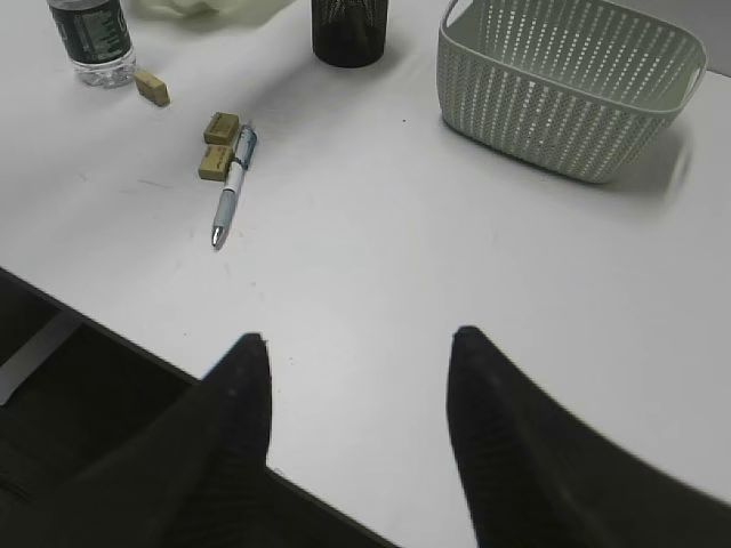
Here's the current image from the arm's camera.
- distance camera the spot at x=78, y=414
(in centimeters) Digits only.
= 105.9
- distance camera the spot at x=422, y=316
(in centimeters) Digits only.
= 39.5
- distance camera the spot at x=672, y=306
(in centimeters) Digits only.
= 41.1
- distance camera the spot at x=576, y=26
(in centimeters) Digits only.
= 53.0
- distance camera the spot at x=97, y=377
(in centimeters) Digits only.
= 110.8
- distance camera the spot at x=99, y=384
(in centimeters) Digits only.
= 110.0
